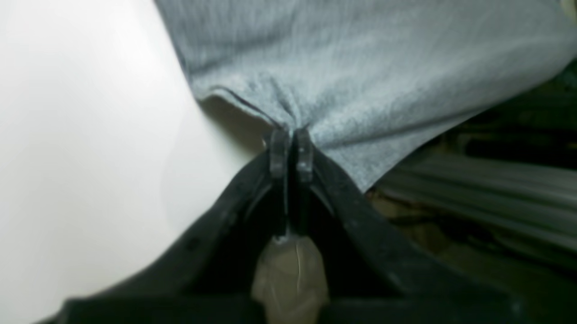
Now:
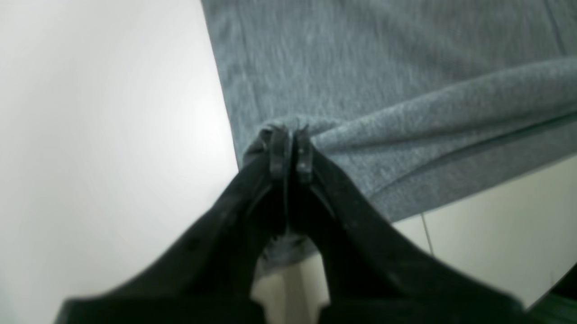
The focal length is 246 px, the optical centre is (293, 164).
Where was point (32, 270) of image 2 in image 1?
out of view
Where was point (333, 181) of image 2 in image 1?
on the gripper
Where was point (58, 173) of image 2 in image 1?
out of view
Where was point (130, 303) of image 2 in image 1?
on the gripper
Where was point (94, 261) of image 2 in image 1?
out of view
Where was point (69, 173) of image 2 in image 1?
out of view
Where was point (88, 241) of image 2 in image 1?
out of view
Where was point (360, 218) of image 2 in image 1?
on the gripper
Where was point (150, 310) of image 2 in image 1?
on the gripper
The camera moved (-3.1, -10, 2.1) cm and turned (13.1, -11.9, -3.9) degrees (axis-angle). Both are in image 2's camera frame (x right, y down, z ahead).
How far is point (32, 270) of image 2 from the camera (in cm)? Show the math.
Match in image 1: out of view, so can't triangulate
Depth by eye ≈ 14.9 cm
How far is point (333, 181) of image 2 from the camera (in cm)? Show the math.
Match in image 1: it moves with the camera, so can't triangulate
Depth by eye ≈ 8.4 cm
